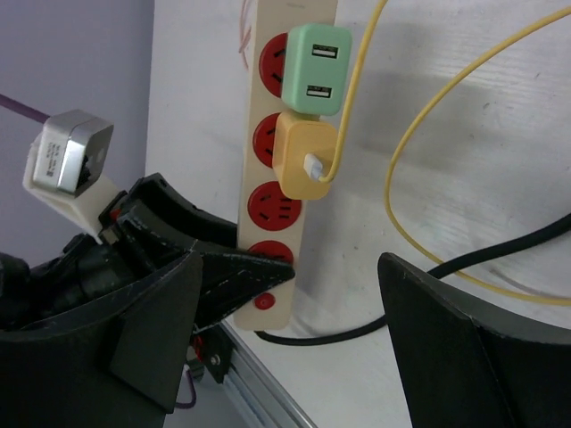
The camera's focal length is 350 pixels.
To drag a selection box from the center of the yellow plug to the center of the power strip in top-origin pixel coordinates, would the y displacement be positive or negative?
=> positive
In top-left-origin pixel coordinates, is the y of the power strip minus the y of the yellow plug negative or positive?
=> positive
